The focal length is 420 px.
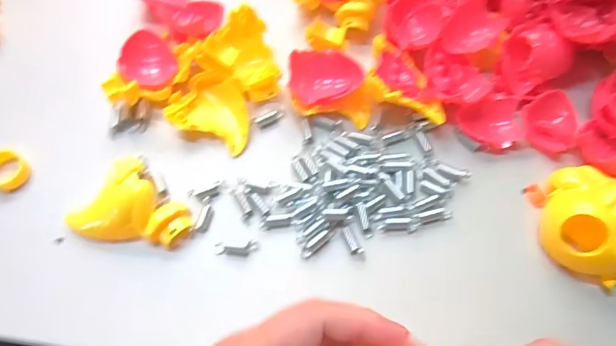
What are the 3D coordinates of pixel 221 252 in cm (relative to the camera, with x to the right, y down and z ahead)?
(-5.6, 5.1, 27.4)

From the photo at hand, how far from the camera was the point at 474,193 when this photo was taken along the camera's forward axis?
0.291 m

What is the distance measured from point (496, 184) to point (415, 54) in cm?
11.2

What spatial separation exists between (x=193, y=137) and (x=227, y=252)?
0.088 m

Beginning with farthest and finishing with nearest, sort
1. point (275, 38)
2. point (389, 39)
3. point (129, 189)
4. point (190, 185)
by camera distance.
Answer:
point (275, 38)
point (389, 39)
point (190, 185)
point (129, 189)

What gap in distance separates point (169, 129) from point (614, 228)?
0.953ft

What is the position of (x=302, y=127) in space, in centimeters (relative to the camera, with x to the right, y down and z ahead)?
(-0.4, -3.3, 30.3)

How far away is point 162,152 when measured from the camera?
0.299 meters

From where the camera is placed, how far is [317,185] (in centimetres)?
28.2

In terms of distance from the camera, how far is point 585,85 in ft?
1.033

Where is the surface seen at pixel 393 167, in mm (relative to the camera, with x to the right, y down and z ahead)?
(59, -4, 287)

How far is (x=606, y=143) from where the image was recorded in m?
0.299

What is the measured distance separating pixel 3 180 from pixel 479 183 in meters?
0.326

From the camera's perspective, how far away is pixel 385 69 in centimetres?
31.1

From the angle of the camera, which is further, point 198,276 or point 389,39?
point 389,39

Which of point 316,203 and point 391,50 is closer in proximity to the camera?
point 316,203

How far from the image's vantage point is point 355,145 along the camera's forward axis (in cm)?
29.6

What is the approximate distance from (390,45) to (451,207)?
0.411 feet

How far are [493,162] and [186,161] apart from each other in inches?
8.53

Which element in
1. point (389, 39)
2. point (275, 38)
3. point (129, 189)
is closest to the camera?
point (129, 189)

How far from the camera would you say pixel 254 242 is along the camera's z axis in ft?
0.902

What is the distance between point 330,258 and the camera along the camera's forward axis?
27.4 cm

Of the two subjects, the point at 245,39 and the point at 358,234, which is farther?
the point at 245,39
